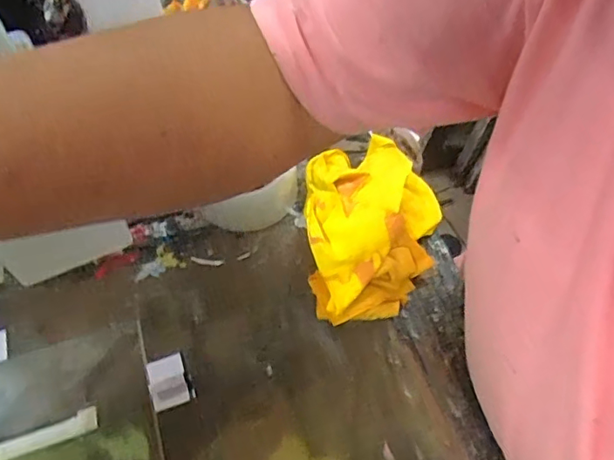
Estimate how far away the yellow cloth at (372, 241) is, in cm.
49.3
